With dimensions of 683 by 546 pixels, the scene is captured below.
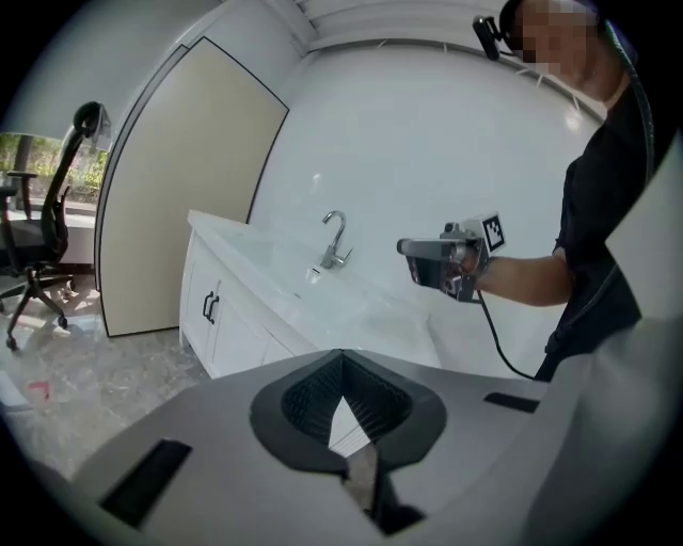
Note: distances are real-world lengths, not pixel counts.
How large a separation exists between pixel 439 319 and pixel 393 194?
63.3cm

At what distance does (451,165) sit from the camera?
0.613m

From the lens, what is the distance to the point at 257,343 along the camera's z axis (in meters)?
0.410

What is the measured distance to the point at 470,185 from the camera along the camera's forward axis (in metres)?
0.588

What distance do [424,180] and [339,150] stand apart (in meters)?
0.521

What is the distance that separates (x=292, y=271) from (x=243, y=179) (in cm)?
85.1

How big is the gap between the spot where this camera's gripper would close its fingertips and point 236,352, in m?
0.552

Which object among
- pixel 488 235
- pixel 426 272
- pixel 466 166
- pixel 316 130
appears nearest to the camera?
pixel 488 235

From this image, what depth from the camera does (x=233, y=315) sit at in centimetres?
45.1

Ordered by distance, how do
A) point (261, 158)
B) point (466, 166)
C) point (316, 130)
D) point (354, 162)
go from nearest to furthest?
point (466, 166) < point (354, 162) < point (316, 130) < point (261, 158)

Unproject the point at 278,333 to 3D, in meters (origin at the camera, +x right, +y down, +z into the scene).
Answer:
(-0.163, 0.158, 0.378)

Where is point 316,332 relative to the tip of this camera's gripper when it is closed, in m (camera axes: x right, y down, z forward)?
(-0.058, 0.065, 0.189)

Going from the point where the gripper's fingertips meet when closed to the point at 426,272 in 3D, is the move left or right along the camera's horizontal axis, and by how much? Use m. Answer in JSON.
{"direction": "right", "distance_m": 0.147}

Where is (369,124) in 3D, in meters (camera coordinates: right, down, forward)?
(0.163, -0.879, 0.756)

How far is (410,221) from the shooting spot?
2.304ft

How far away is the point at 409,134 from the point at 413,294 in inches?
33.45

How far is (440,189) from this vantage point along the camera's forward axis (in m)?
0.644

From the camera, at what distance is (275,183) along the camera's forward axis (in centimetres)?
101.2

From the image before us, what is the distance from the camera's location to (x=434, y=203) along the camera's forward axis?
65.7 centimetres

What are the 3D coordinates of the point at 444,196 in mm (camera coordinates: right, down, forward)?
(475, -348, 639)

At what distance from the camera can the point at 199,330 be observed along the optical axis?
1.848ft

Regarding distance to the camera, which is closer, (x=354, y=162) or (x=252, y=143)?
(x=354, y=162)

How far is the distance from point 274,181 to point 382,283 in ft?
3.296

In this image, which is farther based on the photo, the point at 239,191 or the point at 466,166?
the point at 239,191

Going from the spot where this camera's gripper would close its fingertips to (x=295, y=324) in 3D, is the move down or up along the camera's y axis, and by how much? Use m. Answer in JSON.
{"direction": "down", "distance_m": 0.054}

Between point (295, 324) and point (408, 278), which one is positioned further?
point (408, 278)

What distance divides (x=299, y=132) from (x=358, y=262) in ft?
3.481
